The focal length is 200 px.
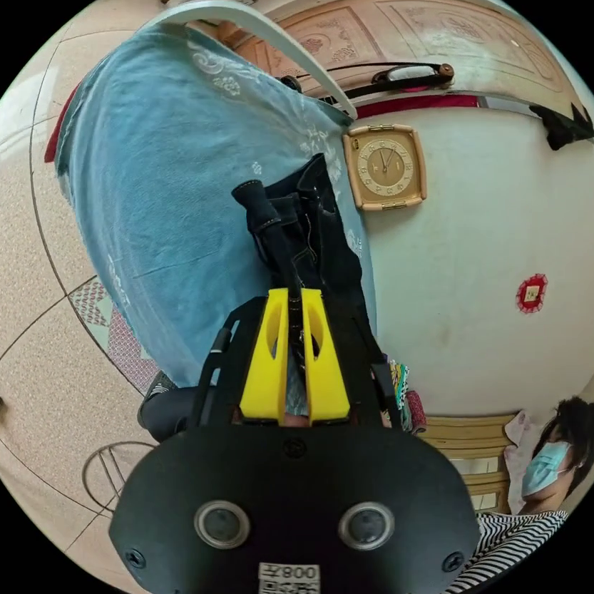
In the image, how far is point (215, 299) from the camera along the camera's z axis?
303mm

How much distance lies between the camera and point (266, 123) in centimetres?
38.2

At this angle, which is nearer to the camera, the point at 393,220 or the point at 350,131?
the point at 350,131

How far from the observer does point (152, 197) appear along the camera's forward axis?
0.675ft

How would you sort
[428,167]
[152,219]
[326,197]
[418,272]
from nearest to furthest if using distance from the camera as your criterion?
[152,219] < [326,197] < [428,167] < [418,272]

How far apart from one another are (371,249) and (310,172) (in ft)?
3.246

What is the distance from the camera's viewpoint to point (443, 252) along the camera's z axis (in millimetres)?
1168

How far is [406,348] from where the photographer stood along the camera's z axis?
66.43 inches

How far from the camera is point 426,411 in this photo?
205.7 cm

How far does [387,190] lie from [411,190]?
160 mm

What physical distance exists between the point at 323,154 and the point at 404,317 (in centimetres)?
141.4

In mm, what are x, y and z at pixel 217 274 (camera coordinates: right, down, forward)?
(-125, -35, 301)

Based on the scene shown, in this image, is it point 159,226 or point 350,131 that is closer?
point 159,226

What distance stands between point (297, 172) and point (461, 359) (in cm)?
212.2

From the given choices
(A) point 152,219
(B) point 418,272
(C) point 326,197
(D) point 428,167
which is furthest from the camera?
(B) point 418,272

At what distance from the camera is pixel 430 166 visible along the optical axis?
93.4 cm

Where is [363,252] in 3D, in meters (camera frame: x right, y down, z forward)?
(0.419, -0.278, 1.206)

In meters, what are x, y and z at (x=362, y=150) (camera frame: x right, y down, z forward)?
(0.385, -0.854, 0.946)

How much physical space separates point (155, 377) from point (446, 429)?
3.137 m

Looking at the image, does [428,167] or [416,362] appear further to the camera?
[416,362]

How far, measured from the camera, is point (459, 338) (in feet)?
4.658

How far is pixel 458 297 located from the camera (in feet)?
4.138

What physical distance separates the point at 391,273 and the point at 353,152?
2.935 feet
